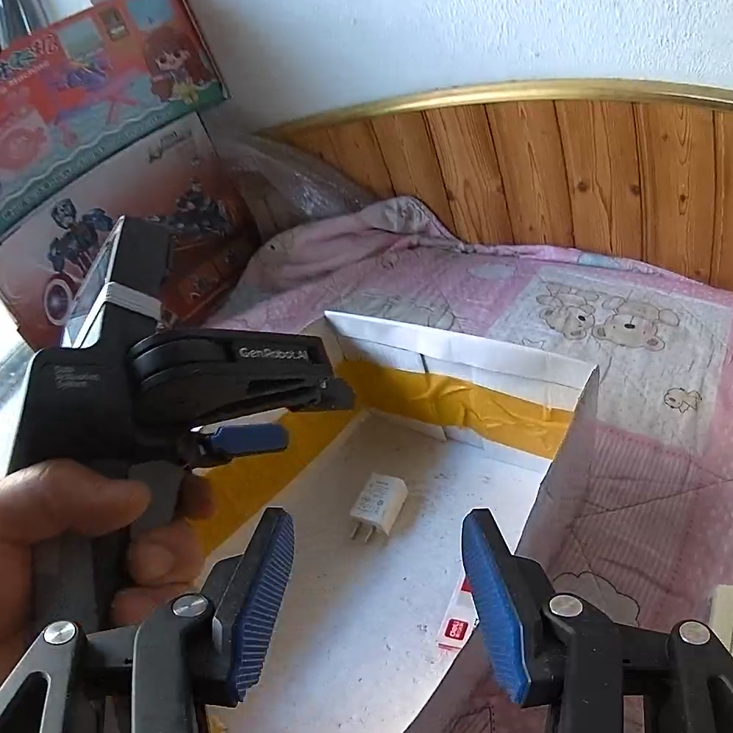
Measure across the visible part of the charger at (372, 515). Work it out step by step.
Physical span ≈ 5.5 cm
Opposite edges: (362, 538), (392, 476)
Apparent span = √((392 − 362)² + (538 − 476)²) = 69 px
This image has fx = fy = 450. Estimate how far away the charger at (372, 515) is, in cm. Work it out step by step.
Depth = focal length × physical span / apparent span = 450 × 5.5 / 69 = 35.9 cm
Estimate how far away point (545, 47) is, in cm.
35.4
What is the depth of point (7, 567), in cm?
9.2
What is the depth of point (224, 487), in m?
0.327
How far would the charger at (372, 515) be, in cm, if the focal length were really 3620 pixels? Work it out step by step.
Depth = focal length × physical span / apparent span = 3620 × 5.5 / 69 = 288.6 cm
